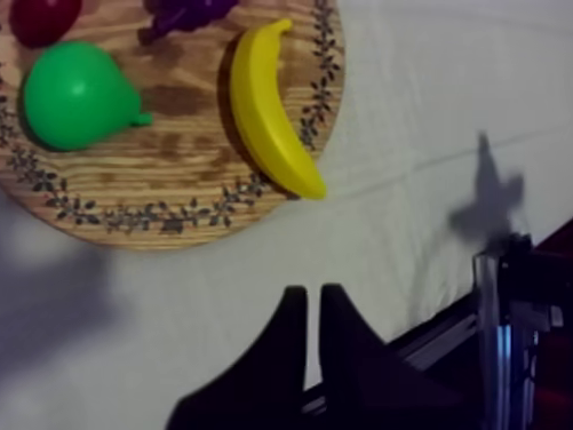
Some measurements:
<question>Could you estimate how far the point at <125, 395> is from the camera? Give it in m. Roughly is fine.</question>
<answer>0.31 metres</answer>
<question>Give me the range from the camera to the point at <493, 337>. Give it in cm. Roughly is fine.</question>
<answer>49 centimetres</answer>
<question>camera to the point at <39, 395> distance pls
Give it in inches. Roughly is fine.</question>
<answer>11 inches</answer>
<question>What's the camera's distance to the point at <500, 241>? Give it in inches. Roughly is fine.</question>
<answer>21 inches</answer>
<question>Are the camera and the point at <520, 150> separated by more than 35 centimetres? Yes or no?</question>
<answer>Yes</answer>
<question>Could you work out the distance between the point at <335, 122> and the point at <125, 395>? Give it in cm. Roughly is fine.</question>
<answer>30 centimetres</answer>
